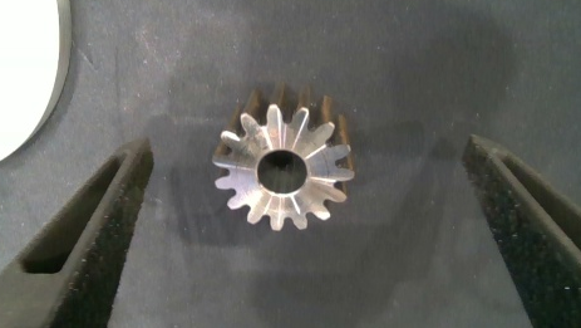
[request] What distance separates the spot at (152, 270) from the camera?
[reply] 6.9 inches.
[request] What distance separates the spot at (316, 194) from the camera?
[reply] 4.8 inches.
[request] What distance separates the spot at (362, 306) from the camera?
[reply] 7.0 inches.
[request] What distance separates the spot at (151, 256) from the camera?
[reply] 6.8 inches.
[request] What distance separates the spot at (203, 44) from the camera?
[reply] 5.1 inches.
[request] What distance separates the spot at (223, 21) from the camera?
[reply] 5.0 inches.
